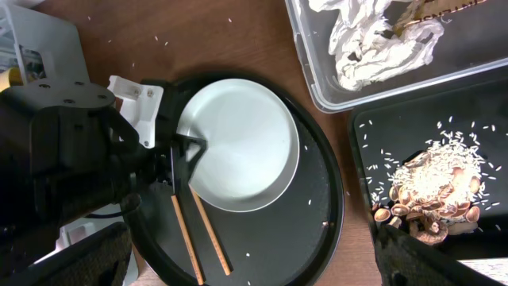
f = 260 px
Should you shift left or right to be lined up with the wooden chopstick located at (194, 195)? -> Left, that's it.
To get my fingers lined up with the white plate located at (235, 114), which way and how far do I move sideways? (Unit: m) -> 0.026m left.
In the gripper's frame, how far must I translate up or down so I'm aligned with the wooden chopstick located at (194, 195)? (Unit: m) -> Move 0.173m down.
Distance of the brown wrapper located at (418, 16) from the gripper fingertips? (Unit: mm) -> 302mm.
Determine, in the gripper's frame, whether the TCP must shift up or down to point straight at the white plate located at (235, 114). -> Go down.
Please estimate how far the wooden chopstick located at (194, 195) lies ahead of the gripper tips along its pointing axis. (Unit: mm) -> Still 263mm.
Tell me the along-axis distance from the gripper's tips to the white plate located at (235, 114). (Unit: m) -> 0.285m ahead.
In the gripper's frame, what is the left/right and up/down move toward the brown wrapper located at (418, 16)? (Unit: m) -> The gripper should go 0.176m right and 0.080m up.
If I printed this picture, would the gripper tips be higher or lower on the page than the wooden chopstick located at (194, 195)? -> In the picture, the gripper tips appear lower than the wooden chopstick located at (194, 195).
